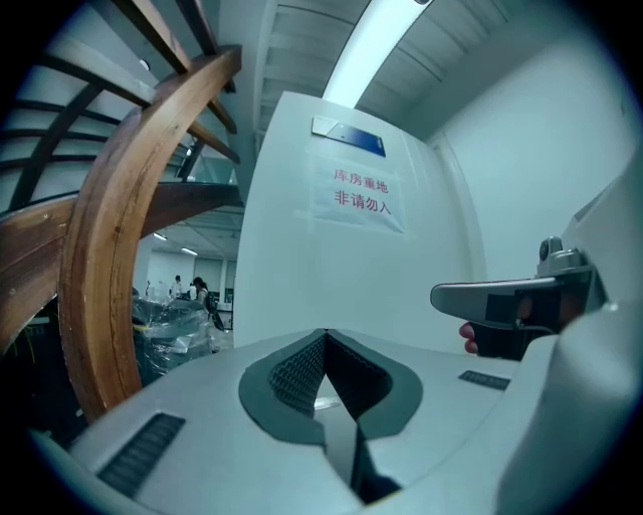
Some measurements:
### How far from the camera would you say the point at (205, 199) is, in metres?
0.807 m

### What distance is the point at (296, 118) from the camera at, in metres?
0.388 m

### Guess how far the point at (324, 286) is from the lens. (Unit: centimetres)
32.1 cm

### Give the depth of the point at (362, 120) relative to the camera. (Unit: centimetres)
46.9 cm

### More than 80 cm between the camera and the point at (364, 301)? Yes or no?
no

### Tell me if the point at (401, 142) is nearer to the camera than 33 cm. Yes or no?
no

